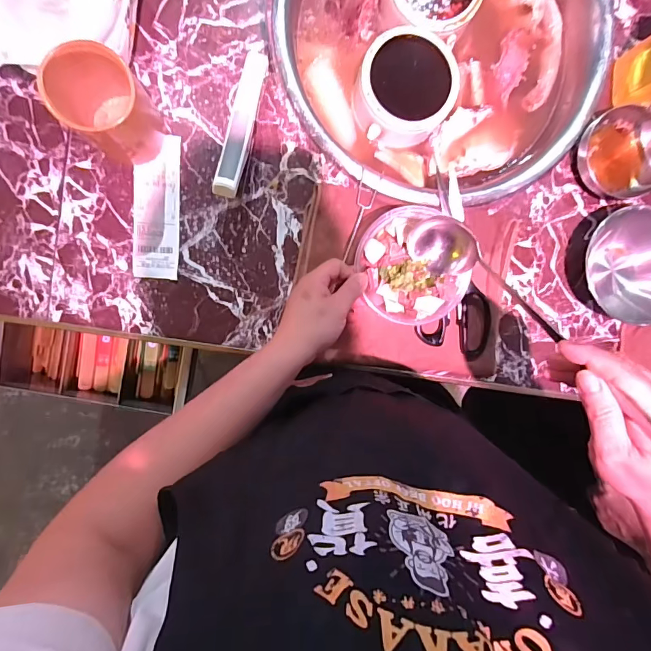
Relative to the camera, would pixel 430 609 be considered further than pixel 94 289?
No

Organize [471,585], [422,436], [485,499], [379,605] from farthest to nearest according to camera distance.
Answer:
[422,436]
[485,499]
[471,585]
[379,605]

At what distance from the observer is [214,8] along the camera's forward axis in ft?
1.712

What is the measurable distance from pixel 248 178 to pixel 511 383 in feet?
1.483

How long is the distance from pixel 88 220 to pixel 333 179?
1.027 ft

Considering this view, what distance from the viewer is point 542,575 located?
0.230 meters

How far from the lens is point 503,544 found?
248mm

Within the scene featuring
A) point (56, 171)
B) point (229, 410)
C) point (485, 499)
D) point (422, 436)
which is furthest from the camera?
point (56, 171)

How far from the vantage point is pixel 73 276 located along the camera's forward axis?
536 mm

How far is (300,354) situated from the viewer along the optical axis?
0.435 metres

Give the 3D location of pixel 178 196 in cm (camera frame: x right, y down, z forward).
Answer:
(-18.6, -16.3, 53.7)

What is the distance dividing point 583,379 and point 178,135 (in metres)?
0.517

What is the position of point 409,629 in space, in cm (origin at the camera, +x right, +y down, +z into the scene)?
(3.8, 13.9, 19.3)

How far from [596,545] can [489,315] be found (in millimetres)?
342

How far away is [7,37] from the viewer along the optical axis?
43.4 centimetres

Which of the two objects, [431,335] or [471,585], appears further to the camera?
[431,335]

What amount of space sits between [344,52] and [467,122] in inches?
7.74

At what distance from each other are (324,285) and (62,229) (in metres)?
0.341

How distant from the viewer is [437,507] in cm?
27.5

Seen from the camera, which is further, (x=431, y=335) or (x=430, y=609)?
(x=431, y=335)

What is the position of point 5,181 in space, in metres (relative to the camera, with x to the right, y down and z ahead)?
(-0.391, -0.176, 0.518)

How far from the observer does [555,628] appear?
210 millimetres

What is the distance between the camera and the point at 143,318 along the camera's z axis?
54.7cm
